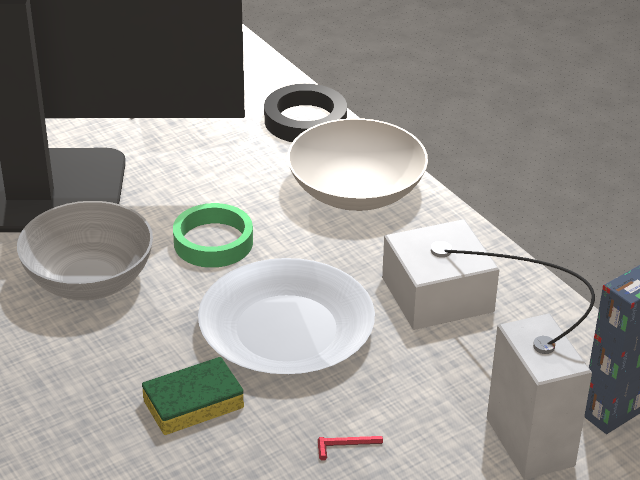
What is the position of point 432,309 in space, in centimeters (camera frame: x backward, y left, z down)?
(-156.3, -12.4, 7.6)

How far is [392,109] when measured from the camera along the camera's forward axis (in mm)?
3142

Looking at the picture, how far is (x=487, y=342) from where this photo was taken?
1.560 meters

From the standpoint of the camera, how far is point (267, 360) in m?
1.525

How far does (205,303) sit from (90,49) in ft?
1.084

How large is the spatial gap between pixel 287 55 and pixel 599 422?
6.564ft

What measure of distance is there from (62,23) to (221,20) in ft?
0.596

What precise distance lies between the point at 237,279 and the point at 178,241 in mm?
97

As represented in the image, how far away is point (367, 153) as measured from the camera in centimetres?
182.1

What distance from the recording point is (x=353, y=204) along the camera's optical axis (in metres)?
1.696

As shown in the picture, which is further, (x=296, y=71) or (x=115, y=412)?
(x=296, y=71)

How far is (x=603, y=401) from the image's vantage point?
56.44 inches

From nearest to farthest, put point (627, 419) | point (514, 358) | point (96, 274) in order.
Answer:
point (514, 358)
point (627, 419)
point (96, 274)

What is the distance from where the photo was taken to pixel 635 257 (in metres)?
2.737

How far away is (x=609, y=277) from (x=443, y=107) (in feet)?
2.132

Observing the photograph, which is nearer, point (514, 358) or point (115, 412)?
point (514, 358)

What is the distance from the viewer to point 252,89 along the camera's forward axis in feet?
6.452

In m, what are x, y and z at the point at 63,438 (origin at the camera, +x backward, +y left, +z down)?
(-1.439, 0.260, 0.201)

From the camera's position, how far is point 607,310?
4.510ft

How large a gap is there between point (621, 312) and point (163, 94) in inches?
24.53

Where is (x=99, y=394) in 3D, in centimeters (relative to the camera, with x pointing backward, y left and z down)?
(-148.9, 23.1, 16.2)

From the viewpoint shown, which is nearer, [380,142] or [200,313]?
[200,313]

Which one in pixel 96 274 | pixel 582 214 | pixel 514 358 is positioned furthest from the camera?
pixel 582 214
